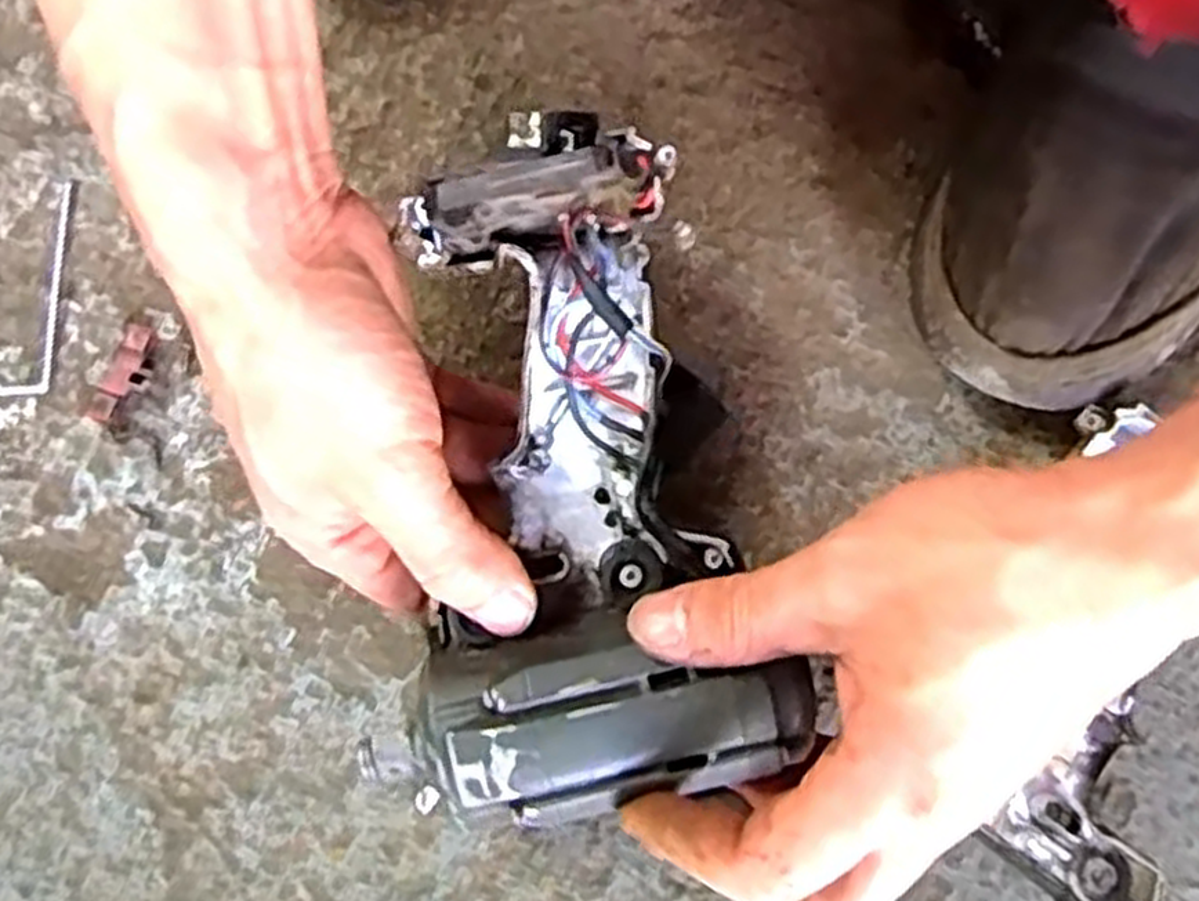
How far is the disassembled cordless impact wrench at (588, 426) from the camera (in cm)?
31.9
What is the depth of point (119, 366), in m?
0.391
